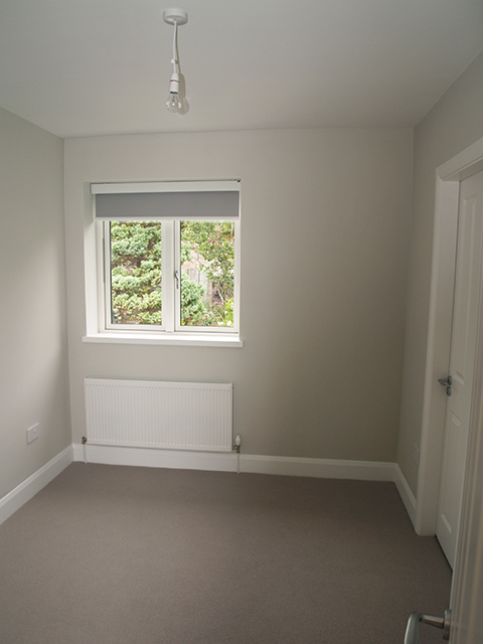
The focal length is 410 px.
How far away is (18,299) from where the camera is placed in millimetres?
2773

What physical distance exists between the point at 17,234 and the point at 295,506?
2619mm

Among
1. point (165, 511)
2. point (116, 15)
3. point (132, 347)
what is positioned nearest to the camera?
point (116, 15)

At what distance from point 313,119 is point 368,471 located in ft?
8.50

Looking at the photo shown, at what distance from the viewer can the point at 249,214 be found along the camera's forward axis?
3.10 metres

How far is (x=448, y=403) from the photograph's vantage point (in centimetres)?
242

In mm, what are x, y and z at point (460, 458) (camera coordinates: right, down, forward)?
(1152, 718, 2180)

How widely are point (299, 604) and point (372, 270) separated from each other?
214cm

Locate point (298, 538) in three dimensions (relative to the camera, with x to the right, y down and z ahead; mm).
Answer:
(344, 1313, 2508)

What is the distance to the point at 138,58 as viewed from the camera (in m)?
1.95

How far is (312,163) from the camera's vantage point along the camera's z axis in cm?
300

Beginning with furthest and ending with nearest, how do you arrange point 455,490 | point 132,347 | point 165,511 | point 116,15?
point 132,347 → point 165,511 → point 455,490 → point 116,15

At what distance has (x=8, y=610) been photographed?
1963 millimetres

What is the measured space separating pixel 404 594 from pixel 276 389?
151 cm

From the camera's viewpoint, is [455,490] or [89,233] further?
[89,233]

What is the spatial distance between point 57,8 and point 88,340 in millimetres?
2300

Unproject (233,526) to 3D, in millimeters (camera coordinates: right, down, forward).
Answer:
(-48, 1292, 2613)

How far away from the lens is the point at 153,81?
2195 millimetres

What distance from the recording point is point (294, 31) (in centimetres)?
171

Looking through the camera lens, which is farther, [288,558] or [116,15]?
[288,558]

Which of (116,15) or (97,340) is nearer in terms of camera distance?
(116,15)

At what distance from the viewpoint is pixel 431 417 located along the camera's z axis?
247 centimetres

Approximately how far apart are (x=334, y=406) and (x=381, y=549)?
1030 mm
